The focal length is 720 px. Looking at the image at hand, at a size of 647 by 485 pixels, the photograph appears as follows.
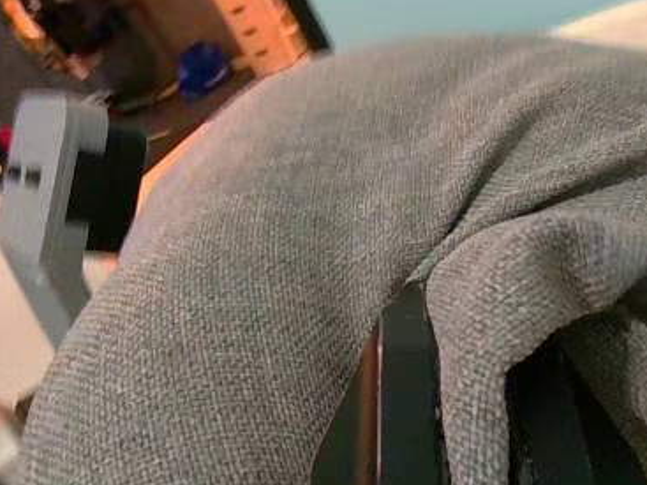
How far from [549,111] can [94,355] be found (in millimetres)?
83

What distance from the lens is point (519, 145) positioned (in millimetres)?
119

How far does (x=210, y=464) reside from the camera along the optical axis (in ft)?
0.281

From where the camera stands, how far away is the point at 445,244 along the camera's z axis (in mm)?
108

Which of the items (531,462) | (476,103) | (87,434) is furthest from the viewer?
(476,103)

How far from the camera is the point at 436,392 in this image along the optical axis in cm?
7.3

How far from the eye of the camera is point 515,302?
0.071 meters

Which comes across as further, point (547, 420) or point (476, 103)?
point (476, 103)

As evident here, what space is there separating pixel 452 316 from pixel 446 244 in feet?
0.106

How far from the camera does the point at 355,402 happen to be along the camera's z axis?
0.076 m

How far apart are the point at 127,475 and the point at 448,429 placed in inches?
1.62

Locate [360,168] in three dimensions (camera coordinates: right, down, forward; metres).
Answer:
(0.007, -0.014, 0.130)

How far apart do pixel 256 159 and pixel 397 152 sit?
0.027 m

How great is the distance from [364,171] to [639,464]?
7.6 cm

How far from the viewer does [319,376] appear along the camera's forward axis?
0.319 ft

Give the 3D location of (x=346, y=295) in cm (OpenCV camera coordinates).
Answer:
(0.4, 0.8, 11.0)

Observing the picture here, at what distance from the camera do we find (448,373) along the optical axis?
0.234ft

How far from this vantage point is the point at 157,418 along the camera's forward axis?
92 mm

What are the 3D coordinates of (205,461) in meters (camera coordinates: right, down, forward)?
(-0.014, 0.025, 0.086)

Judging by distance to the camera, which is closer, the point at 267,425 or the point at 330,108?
the point at 267,425

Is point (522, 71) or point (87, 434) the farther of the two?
point (522, 71)

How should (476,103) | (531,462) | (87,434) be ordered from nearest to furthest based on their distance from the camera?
(531,462)
(87,434)
(476,103)

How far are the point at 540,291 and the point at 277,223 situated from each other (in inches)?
2.28
